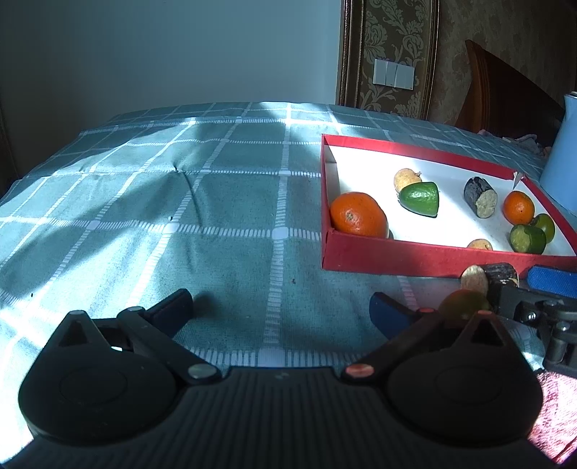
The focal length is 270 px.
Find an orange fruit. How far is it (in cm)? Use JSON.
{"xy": [355, 214], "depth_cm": 16.3}
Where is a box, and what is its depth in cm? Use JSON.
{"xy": [427, 246], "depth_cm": 15.0}
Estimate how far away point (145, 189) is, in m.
0.26
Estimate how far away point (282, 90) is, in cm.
77.5
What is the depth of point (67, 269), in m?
0.16
